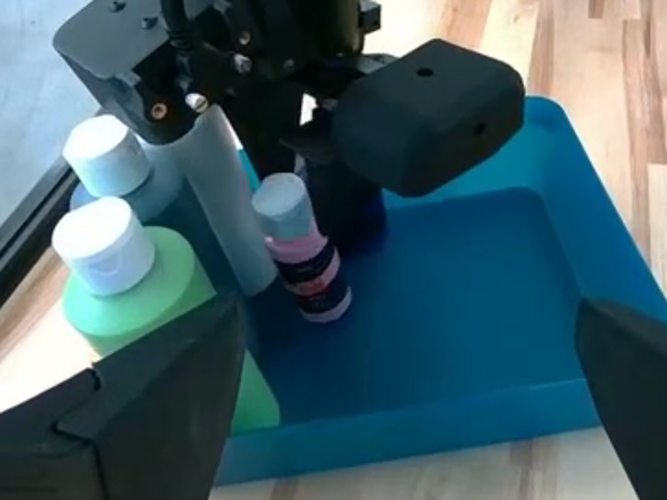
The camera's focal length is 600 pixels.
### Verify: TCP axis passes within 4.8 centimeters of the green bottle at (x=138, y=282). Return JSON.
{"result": false}

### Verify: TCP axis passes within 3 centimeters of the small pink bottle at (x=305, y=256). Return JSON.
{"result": false}

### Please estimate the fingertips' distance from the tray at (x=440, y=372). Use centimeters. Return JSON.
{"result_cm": 22.2}

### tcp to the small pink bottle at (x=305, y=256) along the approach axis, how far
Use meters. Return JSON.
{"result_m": 0.183}

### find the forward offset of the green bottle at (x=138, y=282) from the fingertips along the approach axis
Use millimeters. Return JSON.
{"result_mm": 88}

